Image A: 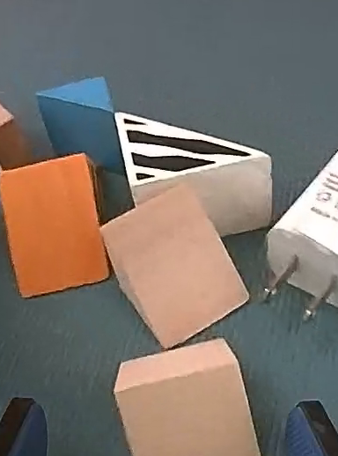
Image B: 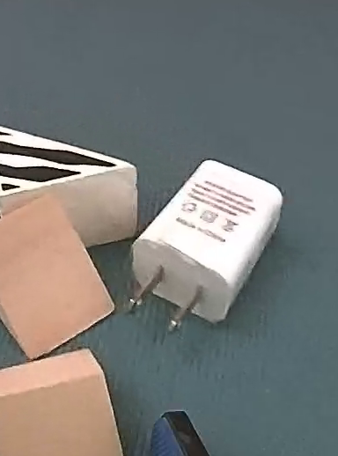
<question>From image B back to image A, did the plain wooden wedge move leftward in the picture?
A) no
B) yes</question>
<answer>A) no</answer>
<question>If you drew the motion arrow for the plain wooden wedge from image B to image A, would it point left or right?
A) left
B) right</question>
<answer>B) right</answer>
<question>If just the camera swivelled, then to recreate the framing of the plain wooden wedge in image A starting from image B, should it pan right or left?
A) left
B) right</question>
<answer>A) left</answer>
